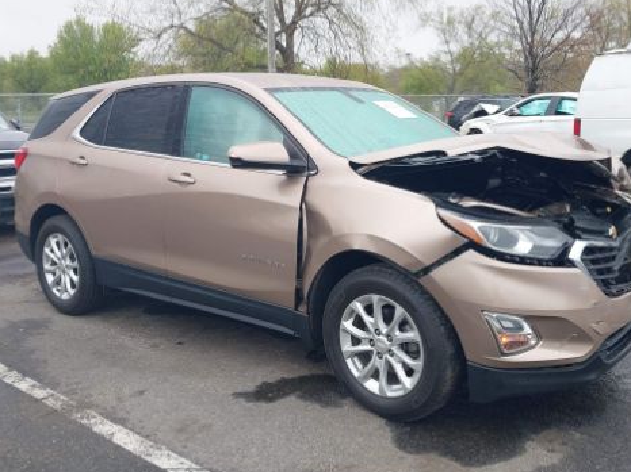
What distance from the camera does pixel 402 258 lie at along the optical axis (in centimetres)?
320

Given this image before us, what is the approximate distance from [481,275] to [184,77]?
246cm

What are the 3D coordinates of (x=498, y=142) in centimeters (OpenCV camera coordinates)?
(91, -46, 342)

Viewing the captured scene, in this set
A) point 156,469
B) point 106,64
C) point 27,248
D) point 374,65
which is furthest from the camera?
point 106,64

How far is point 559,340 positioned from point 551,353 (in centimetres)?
7

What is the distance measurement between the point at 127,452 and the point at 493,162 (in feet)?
7.83

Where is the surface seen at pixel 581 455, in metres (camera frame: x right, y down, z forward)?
(1.19, 0.98, 3.12)

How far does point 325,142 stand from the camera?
12.3 ft

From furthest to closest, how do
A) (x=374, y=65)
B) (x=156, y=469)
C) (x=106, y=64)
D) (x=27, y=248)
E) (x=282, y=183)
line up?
(x=106, y=64)
(x=374, y=65)
(x=27, y=248)
(x=282, y=183)
(x=156, y=469)

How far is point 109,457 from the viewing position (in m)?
3.17

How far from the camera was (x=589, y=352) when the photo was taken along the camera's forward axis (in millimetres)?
3088

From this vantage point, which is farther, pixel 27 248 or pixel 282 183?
pixel 27 248

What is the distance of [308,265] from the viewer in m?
3.62

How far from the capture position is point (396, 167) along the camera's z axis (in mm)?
3566

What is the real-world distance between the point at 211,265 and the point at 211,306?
10.2 inches

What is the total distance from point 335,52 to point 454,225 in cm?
2272

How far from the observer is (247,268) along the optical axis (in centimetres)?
392

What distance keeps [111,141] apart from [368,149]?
1.96 metres

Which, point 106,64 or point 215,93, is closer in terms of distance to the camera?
point 215,93

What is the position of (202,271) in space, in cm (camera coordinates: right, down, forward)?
(-67, 21, 417)

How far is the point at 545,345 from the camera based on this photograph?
305cm

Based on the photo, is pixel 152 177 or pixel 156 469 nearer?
pixel 156 469

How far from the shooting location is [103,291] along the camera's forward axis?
5.13 meters
